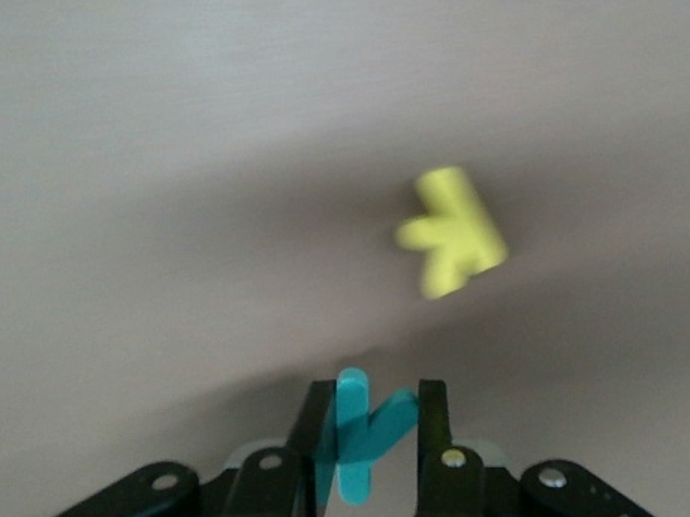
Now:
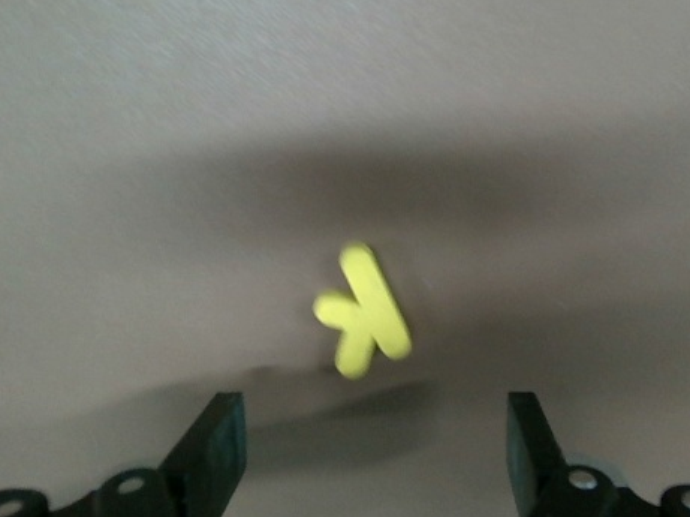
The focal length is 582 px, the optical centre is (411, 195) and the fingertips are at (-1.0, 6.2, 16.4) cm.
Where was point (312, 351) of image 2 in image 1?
[403, 285]
